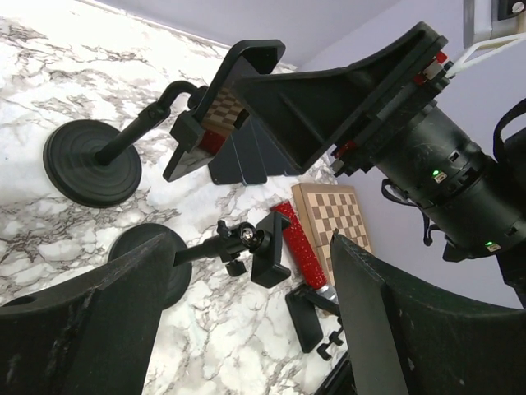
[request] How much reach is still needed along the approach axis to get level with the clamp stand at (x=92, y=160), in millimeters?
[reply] about 200 mm
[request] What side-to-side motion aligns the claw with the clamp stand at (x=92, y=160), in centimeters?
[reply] left by 19.9 cm
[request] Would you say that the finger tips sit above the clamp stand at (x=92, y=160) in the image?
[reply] no
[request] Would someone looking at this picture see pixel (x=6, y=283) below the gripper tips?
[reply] yes
